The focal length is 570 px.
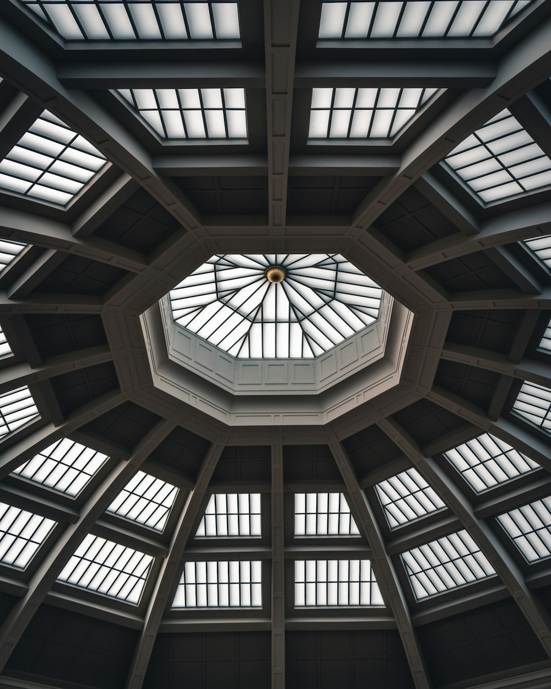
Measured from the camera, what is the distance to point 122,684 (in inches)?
1041

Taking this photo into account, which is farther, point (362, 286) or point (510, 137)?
point (362, 286)

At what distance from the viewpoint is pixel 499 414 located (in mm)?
21531

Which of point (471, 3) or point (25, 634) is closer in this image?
point (471, 3)

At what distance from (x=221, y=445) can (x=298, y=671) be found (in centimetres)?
1217

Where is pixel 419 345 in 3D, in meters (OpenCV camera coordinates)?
(5.18, 0.05, 20.45)

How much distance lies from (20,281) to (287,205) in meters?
8.40

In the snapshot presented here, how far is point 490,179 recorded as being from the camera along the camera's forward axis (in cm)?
1518

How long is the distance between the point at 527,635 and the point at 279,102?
24.4 meters

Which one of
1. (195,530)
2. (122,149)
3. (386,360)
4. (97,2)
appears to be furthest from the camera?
(195,530)

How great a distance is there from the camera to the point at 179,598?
2797 centimetres

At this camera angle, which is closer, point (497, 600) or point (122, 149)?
point (122, 149)

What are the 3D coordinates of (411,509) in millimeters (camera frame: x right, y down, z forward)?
(6356, 7692, 26531)

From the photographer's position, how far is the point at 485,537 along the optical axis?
2423 centimetres

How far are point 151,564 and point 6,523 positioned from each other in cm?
694

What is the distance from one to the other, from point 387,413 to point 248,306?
24.0 feet

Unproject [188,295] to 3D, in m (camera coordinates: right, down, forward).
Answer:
(-3.60, -2.01, 23.44)

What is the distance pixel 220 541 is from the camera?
27125mm

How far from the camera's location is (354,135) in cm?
1477

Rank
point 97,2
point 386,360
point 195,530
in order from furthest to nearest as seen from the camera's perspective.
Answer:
point 195,530
point 386,360
point 97,2

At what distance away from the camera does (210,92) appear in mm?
13391

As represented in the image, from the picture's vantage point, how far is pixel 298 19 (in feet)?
37.0

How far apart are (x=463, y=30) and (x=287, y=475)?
19.2 m
